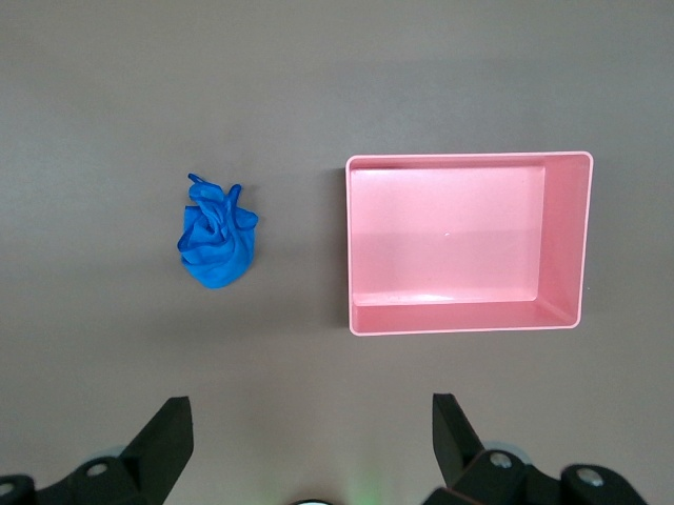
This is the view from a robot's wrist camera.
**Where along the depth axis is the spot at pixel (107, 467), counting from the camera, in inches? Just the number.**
4.1

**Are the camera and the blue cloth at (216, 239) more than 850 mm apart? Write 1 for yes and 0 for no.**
0

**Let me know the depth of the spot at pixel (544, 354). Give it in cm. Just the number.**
67.3

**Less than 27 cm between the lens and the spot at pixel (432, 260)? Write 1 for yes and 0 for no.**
0

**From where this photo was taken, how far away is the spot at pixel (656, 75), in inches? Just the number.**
23.5

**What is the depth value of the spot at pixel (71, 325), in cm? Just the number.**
65.0

